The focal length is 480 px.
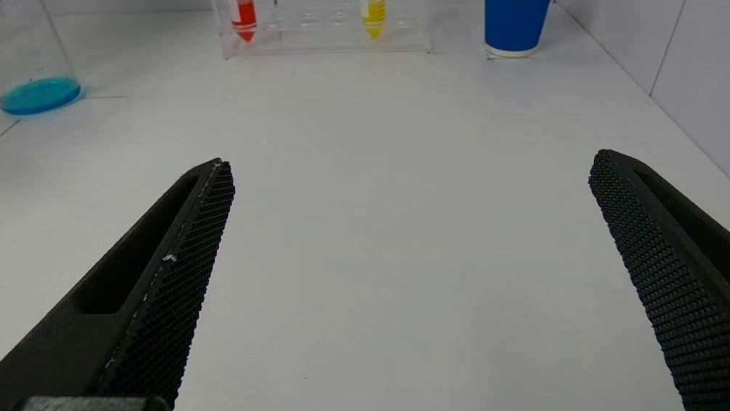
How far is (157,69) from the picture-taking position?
523mm

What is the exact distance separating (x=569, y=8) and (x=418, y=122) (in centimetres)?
35.3

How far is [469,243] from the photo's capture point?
0.983 feet

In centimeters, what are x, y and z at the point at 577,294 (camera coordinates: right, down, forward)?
(12.0, 5.0, 26.5)

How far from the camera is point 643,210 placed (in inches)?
3.90

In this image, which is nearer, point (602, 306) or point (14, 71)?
point (602, 306)

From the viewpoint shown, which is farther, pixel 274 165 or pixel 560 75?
pixel 560 75

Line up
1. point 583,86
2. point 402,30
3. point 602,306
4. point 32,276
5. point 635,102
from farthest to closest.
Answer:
point 402,30, point 583,86, point 635,102, point 32,276, point 602,306

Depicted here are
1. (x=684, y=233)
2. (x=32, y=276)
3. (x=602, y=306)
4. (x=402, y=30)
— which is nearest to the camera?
(x=684, y=233)

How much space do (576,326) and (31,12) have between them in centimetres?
49.6

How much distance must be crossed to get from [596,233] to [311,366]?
0.196 m

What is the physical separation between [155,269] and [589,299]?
9.52 inches

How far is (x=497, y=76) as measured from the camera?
47.6 centimetres

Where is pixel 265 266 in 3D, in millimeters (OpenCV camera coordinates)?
(-61, 37, 292)

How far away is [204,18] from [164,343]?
0.655 meters

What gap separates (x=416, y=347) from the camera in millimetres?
244

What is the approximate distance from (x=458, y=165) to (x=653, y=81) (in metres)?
0.222

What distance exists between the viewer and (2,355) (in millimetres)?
250

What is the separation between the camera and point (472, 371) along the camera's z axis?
232mm

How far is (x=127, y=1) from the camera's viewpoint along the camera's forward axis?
674 millimetres

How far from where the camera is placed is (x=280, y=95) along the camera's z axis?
0.462m

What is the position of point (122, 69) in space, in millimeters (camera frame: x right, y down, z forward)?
(-270, -151, 527)

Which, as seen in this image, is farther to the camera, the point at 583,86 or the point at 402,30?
the point at 402,30
